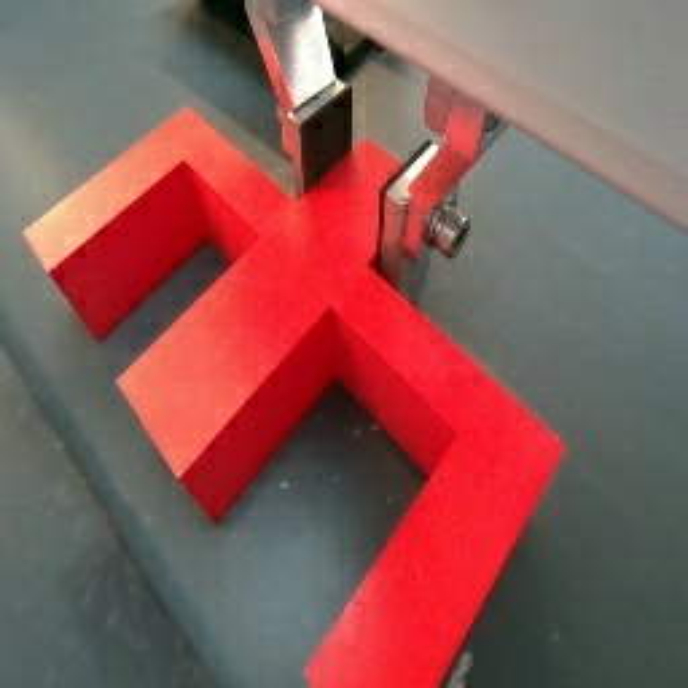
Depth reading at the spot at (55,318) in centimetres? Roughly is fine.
16 centimeters
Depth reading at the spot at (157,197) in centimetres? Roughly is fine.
16 centimeters
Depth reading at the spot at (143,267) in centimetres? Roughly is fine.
17 centimeters
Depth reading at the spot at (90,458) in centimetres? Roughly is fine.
14 centimeters
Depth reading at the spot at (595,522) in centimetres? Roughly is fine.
12 centimeters
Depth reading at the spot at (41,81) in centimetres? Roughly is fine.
23 centimeters
